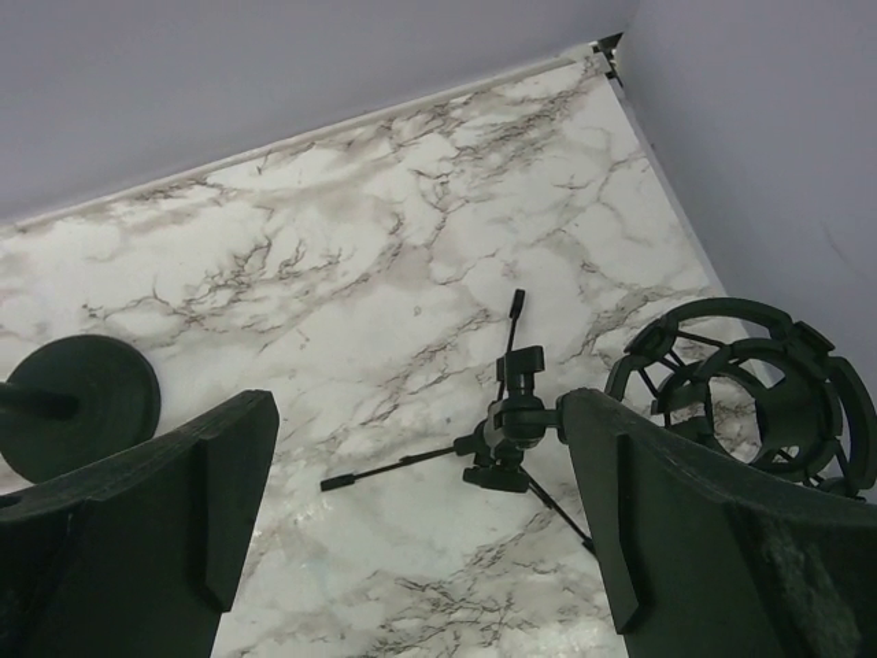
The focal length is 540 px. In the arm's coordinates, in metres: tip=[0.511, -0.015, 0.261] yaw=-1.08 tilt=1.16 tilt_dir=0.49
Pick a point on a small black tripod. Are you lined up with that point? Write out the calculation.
Small black tripod: pixel (515, 424)
Going straight down, the gripper lands at: (434, 458)
Gap right in the picture: about 0.033 m
Gap up in the picture: about 0.000 m
Picture right, in the arm's axes = (cos(yaw), sin(yaw)) = (cos(-1.08), sin(-1.08)) = (0.471, -0.882)
Picture up, in the arm's axes = (-sin(yaw), cos(yaw)) = (0.882, 0.471)
Move = gap right * picture right + gap up * picture up = 0.033 * (0.471, -0.882) + 0.000 * (0.882, 0.471) = (0.016, -0.029) m
New position = tip + move = (0.511, -0.015) + (0.016, -0.029) = (0.527, -0.044) m
Distance to move = sqrt(0.016^2 + (-0.029)^2) = 0.033 m
Lined up (within 0.02 m)? 0.033 >= 0.02, so no
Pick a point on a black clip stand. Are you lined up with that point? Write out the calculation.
Black clip stand: pixel (80, 400)
Going straight down, the gripper lands at: (434, 458)
Gap right in the picture: about -0.245 m
Gap up in the picture: about 0.039 m
Picture right, in the arm's axes = (cos(yaw), sin(yaw)) = (cos(-1.08), sin(-1.08)) = (0.471, -0.882)
Picture up, in the arm's axes = (-sin(yaw), cos(yaw)) = (0.882, 0.471)
Move = gap right * picture right + gap up * picture up = -0.245 * (0.471, -0.882) + 0.039 * (0.882, 0.471) = (-0.081, 0.234) m
New position = tip + move = (0.511, -0.015) + (-0.081, 0.234) = (0.430, 0.219) m
Distance to move = sqrt((-0.081)^2 + 0.234^2) = 0.248 m
Lined up (within 0.02 m)? 0.248 >= 0.02, so no
